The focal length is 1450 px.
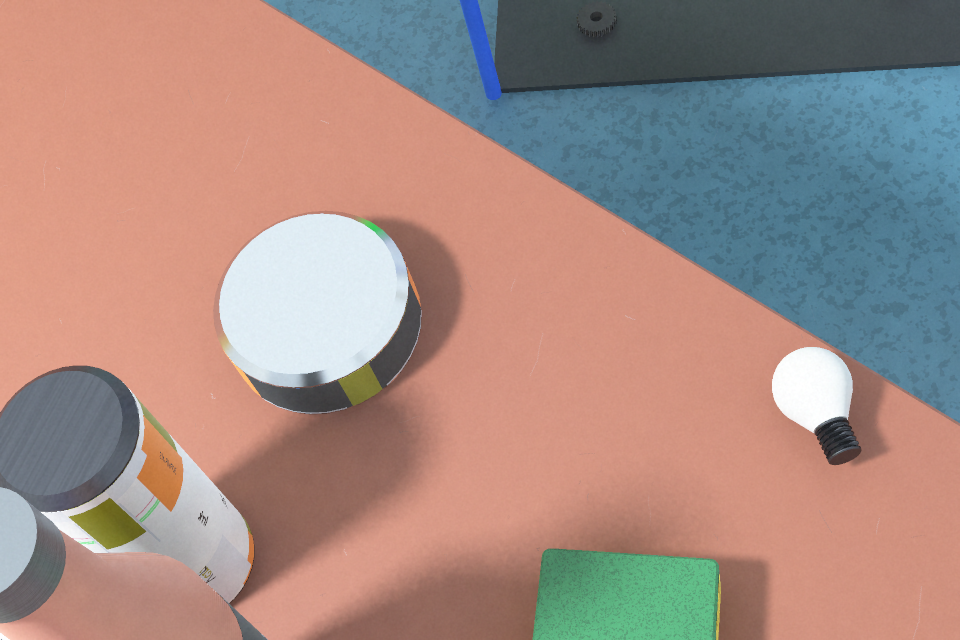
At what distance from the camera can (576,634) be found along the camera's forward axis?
0.525m

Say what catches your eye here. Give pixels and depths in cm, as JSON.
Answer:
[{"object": "can", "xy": [318, 312], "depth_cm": 60.1}]

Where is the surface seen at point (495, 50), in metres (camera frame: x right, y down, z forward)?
(0.016, -0.283, 1.519)

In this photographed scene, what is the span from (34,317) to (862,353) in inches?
32.77

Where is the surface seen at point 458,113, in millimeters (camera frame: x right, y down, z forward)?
(-22, -214, 1498)

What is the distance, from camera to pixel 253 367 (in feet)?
1.954

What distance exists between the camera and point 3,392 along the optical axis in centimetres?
65.1

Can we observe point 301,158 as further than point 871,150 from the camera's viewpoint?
No

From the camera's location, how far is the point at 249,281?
615mm

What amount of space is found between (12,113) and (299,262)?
21.2cm

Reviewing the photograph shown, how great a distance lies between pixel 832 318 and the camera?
4.315 feet

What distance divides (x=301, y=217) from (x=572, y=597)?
0.677ft

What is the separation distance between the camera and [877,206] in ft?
4.467

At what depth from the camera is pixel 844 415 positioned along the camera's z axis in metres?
0.556

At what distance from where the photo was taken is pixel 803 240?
1.358 m

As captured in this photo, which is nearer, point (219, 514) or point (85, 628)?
point (85, 628)

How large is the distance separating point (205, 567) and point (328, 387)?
9.0cm

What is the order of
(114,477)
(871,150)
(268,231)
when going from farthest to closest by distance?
(871,150), (268,231), (114,477)
